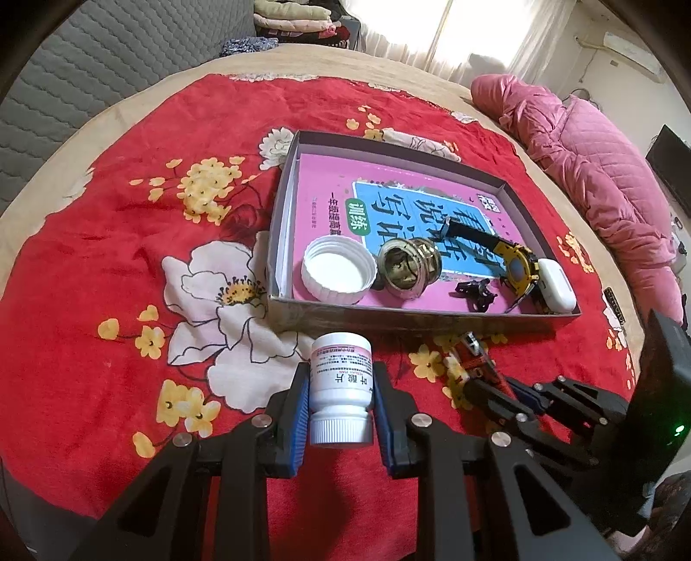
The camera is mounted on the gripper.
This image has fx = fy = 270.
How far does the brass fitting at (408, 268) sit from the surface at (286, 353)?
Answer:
9.7 cm
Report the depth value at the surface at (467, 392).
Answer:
16.1 cm
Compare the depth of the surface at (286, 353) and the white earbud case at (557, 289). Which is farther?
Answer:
The white earbud case at (557, 289)
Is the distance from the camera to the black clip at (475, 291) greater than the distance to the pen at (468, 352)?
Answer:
Yes
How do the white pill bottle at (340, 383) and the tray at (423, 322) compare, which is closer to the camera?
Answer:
The white pill bottle
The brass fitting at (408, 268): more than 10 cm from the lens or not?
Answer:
Yes
